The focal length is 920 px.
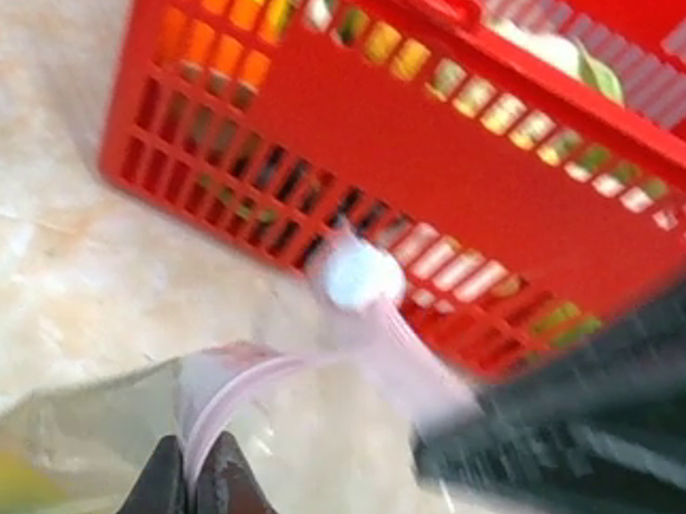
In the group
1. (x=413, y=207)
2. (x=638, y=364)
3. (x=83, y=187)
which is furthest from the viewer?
(x=83, y=187)

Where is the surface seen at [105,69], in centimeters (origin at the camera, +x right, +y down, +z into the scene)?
(-16.4, -12.8, 62.1)

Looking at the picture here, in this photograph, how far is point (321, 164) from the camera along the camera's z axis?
19.51 inches

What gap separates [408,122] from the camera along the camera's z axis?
0.456 metres

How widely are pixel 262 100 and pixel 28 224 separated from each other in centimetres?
16.4

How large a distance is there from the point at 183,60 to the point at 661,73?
0.411 meters

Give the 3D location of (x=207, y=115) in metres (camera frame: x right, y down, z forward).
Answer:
(-0.075, -0.076, 0.496)

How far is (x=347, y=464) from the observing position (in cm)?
53.6

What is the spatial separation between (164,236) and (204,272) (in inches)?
1.34

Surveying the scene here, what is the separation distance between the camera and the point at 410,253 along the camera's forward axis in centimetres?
53.9

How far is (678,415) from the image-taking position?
8.24 inches

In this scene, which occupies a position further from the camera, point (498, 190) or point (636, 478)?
point (498, 190)

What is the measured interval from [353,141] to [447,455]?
279mm

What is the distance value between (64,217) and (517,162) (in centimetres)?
26.2

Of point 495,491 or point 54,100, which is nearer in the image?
point 495,491

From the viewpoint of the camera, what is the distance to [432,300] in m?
0.563

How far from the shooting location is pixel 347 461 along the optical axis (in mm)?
537

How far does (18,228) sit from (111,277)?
61mm

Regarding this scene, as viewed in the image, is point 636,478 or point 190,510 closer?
point 190,510

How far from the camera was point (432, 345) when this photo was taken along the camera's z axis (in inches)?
23.54

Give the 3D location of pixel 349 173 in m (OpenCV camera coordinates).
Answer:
(0.001, -0.044, 0.496)

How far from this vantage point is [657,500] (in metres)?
0.218

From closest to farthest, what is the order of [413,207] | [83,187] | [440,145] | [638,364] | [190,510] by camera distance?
[190,510]
[638,364]
[440,145]
[413,207]
[83,187]
